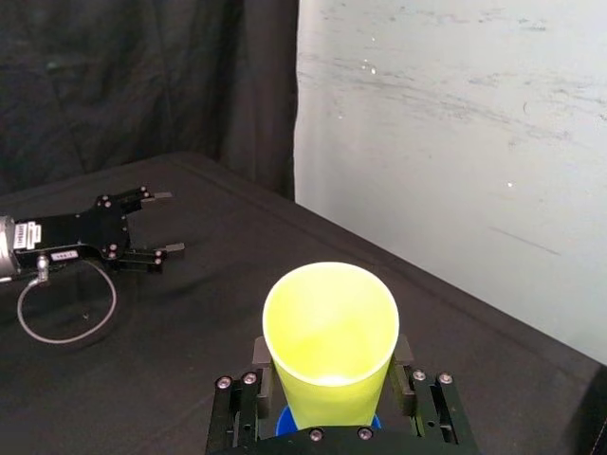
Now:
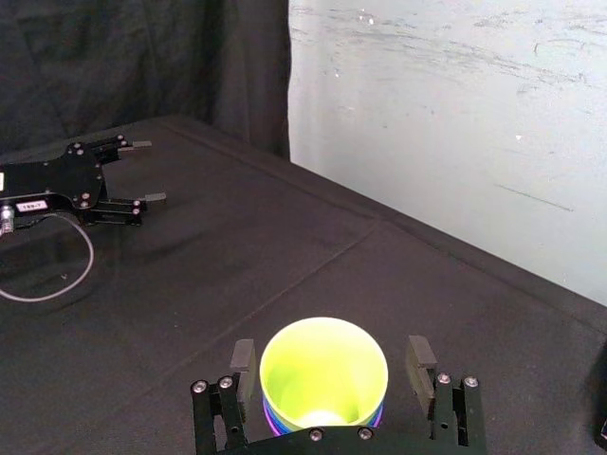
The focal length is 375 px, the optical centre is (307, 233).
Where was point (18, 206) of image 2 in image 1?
[52, 255]
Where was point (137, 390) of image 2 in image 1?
[156, 430]
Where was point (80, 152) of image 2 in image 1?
[107, 204]
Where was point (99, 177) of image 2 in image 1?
[124, 229]
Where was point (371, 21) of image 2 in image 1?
[373, 71]
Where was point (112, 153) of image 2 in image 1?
[135, 203]
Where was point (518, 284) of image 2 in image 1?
[507, 332]
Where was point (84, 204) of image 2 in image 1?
[112, 255]
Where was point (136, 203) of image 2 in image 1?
[158, 253]
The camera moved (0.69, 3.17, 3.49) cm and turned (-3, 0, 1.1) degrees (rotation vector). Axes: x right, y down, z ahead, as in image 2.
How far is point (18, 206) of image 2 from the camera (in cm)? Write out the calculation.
Match in image 1: (52, 255)
Lens distortion: small
Corrected for the turn = (52, 255) rotated by (3, 0, -1.1) degrees = (53, 240)
Parallax in x = 53 - 18 = 35 px
Pixels from centre = 53 - 307 = -254 px
Depth = (focal length * move right - pixels from centre * move ahead) / parallax = (375 * 0.69 - (-254) * 3.49) / 35 = (258.75 - (-886.46)) / 35 = 1145.21 / 35 = 32.7 cm
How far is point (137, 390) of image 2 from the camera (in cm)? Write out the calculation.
Match in image 1: (156, 430)
Lens distortion: small
Corrected for the turn = (156, 430) rotated by (3, 0, -1.1) degrees = (163, 408)
Parallax in x = 163 - 137 = 26 px
Pixels from centre = 163 - 307 = -144 px
Depth = (focal length * move right - pixels from centre * move ahead) / parallax = (375 * 0.69 - (-144) * 3.49) / 26 = (258.75 - (-502.56)) / 26 = 761.31 / 26 = 29.3 cm
